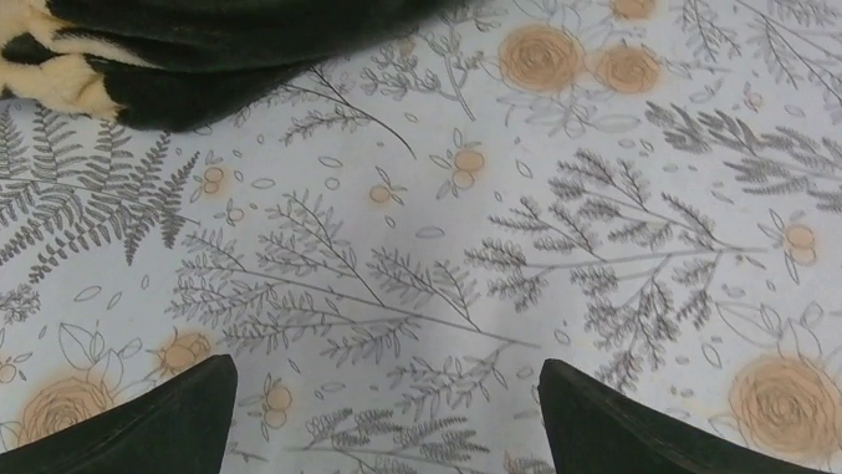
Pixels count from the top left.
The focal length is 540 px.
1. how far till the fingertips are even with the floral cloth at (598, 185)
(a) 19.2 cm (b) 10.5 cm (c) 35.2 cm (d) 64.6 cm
b
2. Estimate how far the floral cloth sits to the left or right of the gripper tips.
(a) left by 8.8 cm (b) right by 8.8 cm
b
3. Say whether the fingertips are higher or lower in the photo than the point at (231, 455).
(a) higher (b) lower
a
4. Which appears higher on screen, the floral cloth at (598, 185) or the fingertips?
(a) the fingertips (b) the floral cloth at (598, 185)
b
